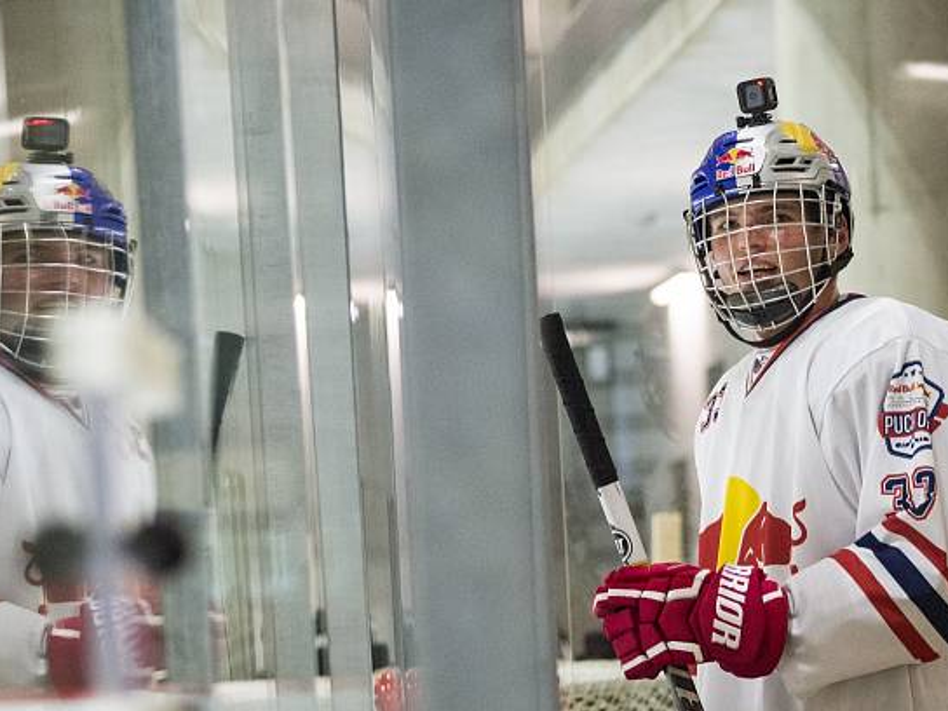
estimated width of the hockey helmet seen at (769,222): 0.27 m
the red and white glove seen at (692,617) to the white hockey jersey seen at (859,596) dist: 0.24 m
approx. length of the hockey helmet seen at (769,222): 0.43 m
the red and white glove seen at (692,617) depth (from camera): 3.65 m
